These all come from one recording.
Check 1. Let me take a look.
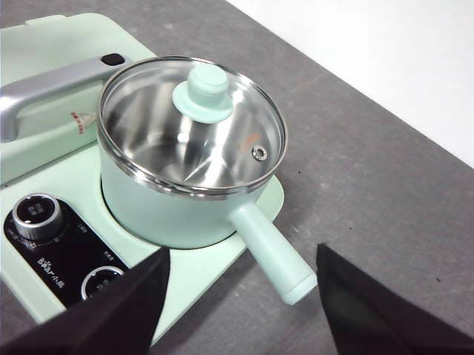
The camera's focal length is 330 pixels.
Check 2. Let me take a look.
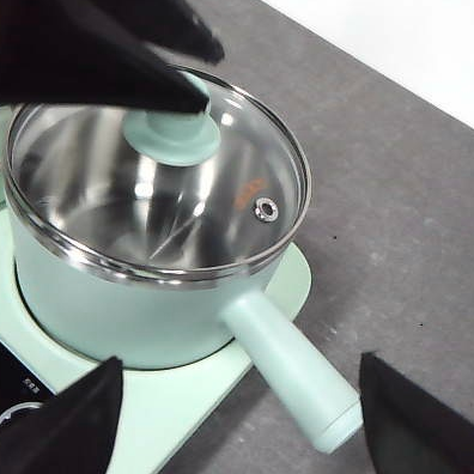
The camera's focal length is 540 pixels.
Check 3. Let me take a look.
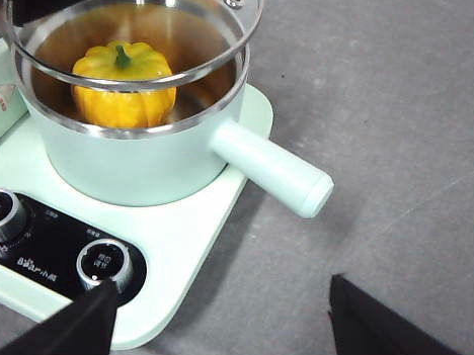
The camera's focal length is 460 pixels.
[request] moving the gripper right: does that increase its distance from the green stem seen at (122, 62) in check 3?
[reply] Yes.
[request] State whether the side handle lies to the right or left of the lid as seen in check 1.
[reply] right
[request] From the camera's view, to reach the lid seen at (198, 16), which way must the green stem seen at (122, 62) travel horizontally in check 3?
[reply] right
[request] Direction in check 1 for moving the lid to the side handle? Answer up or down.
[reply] down
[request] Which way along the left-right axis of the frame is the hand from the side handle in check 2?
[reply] left
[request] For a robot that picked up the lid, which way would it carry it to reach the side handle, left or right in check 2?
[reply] right
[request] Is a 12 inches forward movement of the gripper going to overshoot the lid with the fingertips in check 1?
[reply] Yes.
